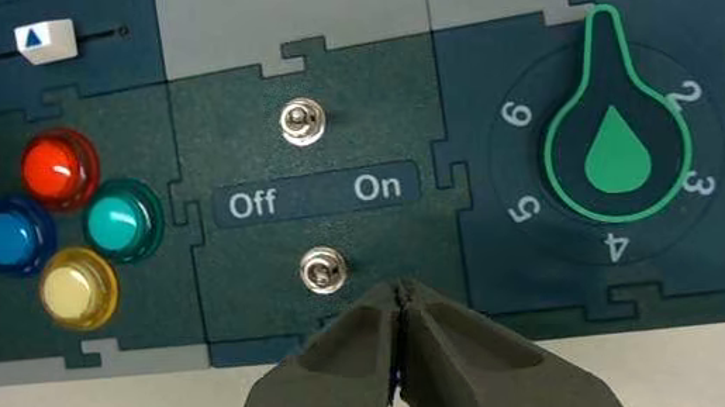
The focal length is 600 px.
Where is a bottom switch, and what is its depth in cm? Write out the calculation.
Location: (323, 273)
Endpoints: (300, 271), (348, 271)
Span in pixels = 348 − 300 = 48 px
Real span ≈ 1.7 cm
Depth = focal length × real span / span in pixels = 600 × 1.7 / 48 = 21.2 cm
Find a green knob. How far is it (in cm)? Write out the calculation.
Location: (615, 133)
Endpoints: (567, 100), (691, 145)
Span in pixels = √((691 − 567)² + (145 − 100)²) = 132 px
Real span ≈ 3.7 cm
Depth = focal length × real span / span in pixels = 600 × 3.7 / 132 = 16.8 cm
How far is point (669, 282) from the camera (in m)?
0.20
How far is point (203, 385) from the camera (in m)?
0.32
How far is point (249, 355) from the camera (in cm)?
22.4
